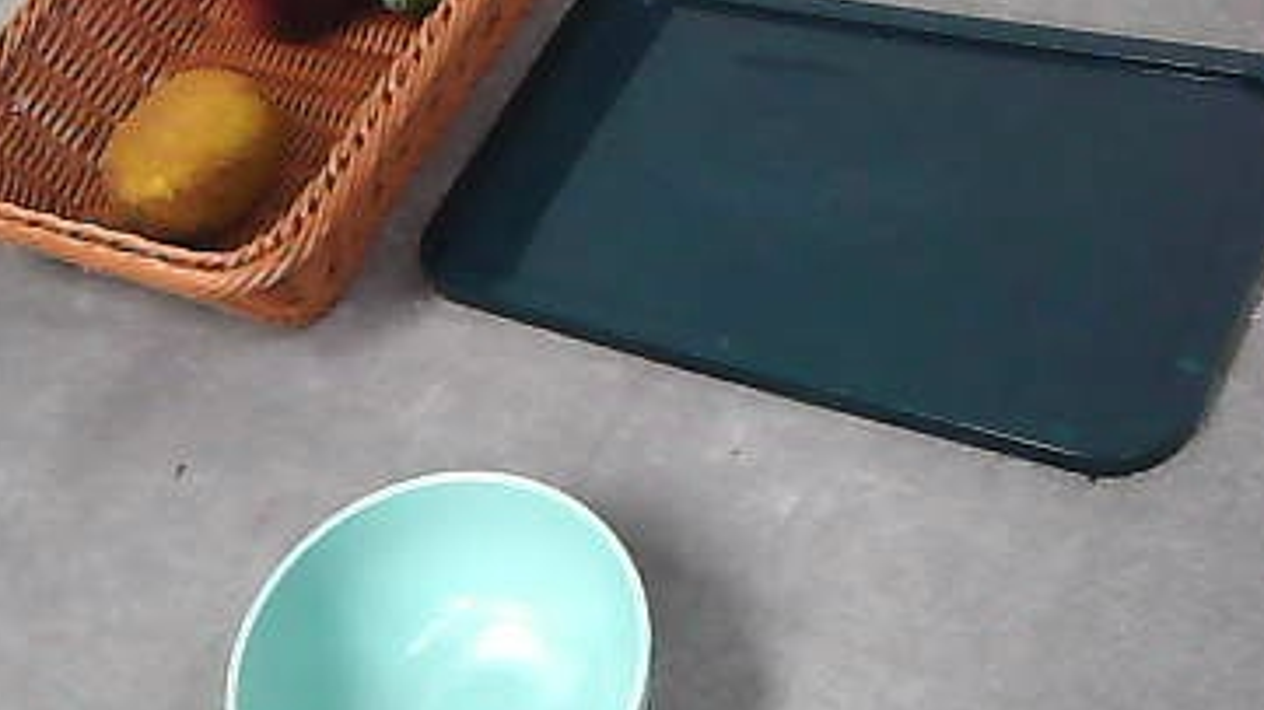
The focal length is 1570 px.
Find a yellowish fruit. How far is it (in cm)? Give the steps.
Pixel: (194, 152)
Edge pixels: (138, 103), (247, 211)
Span in pixels = √((247 − 138)² + (211 − 103)²) = 153 px
Real span ≈ 5.8 cm
Depth = focal length × real span ÷ span in pixels = 1570 × 5.8 ÷ 153 = 59.5 cm
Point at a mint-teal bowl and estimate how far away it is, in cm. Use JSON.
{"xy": [439, 676], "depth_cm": 47.7}
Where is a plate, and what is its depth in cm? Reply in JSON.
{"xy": [877, 211], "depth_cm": 52.4}
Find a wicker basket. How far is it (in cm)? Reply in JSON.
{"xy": [54, 106], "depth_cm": 63.5}
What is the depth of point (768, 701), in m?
0.45
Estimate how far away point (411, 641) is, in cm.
48.0
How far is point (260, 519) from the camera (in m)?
0.54
